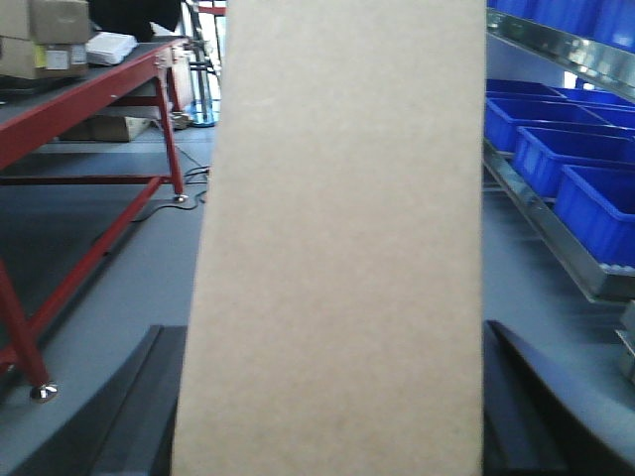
Q: What's the range from the camera to the box seen at column 337, row 239? Give it in inches. Just the number.
A: 3.1
Q: Tell me the distance between the camera and the surface at column 548, row 396. Give it in inches. Just the number.
A: 3.0
Q: Give me the range from the camera to the surface at column 160, row 425. Give it in inches. Just the number.
A: 3.0
